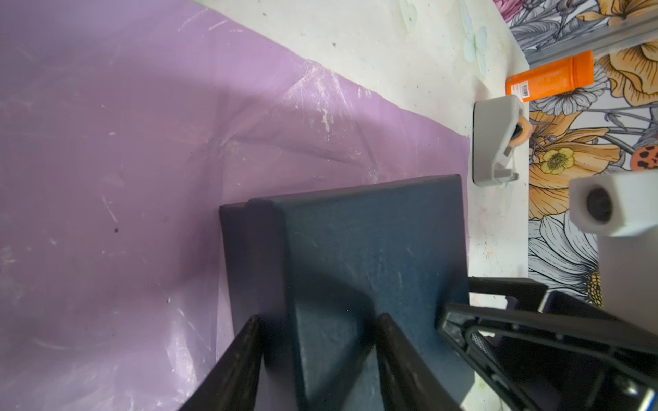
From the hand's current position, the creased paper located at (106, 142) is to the left.
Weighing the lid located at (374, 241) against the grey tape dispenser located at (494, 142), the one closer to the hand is the lid.
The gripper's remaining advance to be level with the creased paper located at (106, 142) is 1.6in.
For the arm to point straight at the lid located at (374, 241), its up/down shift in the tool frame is 1.1in up.
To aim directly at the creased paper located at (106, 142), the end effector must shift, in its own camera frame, up.
